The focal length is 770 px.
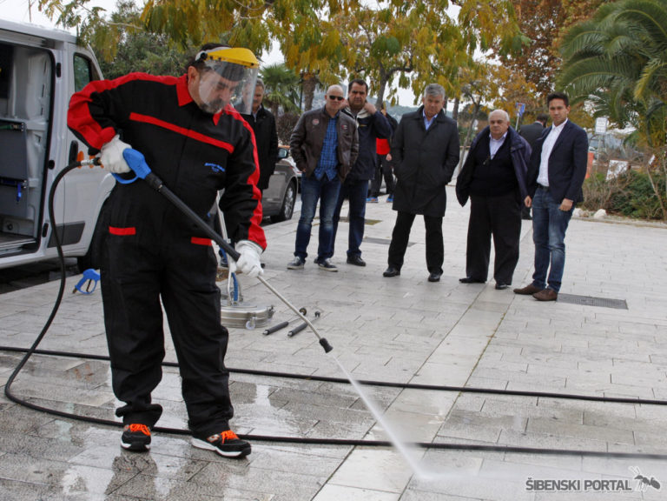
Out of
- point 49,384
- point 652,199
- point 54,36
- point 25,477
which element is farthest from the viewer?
point 652,199

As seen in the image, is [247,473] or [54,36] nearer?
[247,473]

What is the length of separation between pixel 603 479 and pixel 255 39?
16.2 ft

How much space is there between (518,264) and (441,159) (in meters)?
2.32

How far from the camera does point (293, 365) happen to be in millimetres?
4969

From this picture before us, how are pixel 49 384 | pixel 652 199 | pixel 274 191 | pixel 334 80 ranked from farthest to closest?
pixel 652 199
pixel 274 191
pixel 334 80
pixel 49 384

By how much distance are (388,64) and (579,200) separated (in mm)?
6005

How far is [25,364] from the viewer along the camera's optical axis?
184 inches

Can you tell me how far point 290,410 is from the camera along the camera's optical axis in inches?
164

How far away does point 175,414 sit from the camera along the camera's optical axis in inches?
159

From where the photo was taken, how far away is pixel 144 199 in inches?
133

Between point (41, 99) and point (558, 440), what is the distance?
530 cm

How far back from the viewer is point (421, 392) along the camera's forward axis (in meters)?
4.63

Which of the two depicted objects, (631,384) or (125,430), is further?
(631,384)

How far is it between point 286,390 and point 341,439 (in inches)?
31.3

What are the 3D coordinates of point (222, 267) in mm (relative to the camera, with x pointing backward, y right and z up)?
(-8164, -1171, -179)

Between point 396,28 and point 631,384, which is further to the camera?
point 396,28

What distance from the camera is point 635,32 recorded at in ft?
56.7

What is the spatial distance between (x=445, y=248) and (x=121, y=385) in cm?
779

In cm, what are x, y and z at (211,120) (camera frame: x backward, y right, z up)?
(-349, -55, 59)

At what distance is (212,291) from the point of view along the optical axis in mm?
3572

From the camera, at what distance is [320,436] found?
3852 millimetres

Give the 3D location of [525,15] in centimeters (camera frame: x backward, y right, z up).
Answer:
(-3294, 817, 1002)
